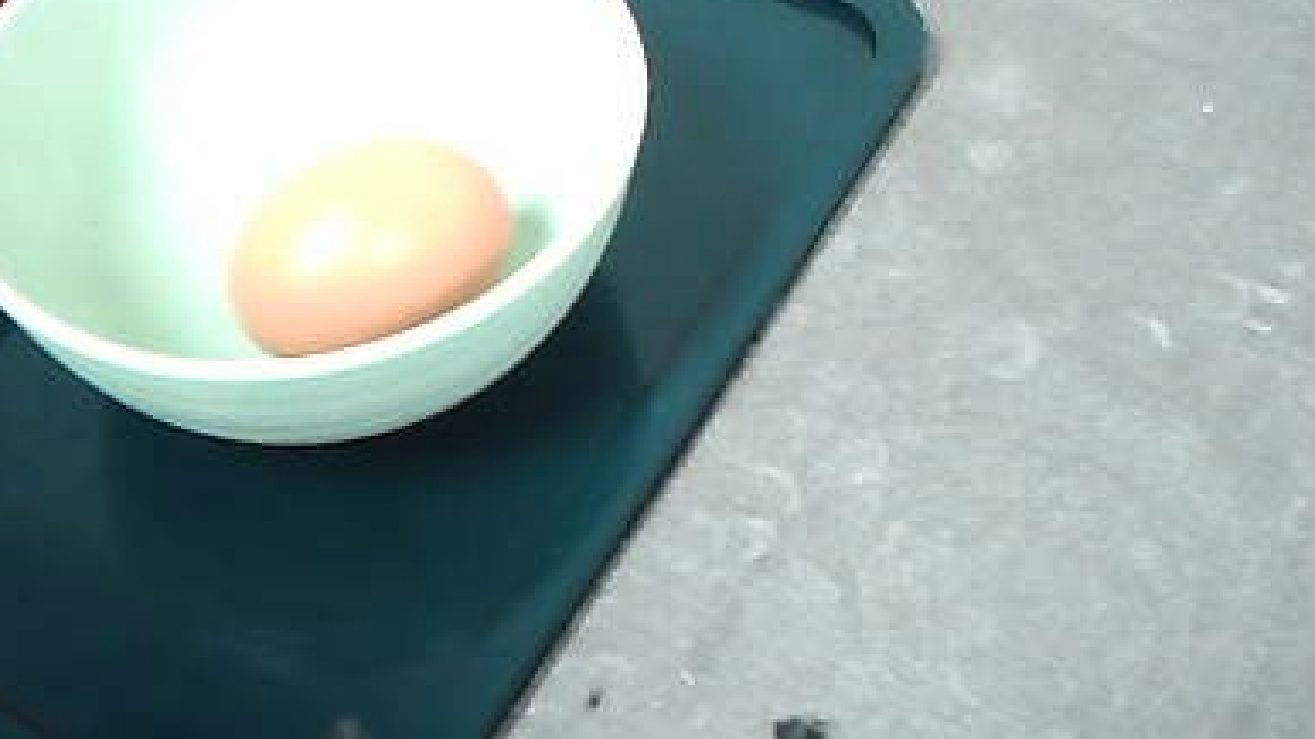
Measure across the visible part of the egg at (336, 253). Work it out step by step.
Real size: about 5.6 cm
Edges: (233, 295), (499, 189)
Size in pixels = sqrt((499 - 233)^2 + (295 - 189)^2) = 286 px
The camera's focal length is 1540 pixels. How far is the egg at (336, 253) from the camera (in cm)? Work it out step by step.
Distance from the camera = focal length * real size / size in pixels = 1540 * 5.6 / 286 = 30.2 cm
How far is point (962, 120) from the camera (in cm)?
36.6
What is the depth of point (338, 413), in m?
0.272
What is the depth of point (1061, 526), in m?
0.302
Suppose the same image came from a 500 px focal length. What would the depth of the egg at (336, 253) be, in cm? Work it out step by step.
Distance from the camera = focal length * real size / size in pixels = 500 * 5.6 / 286 = 9.8 cm
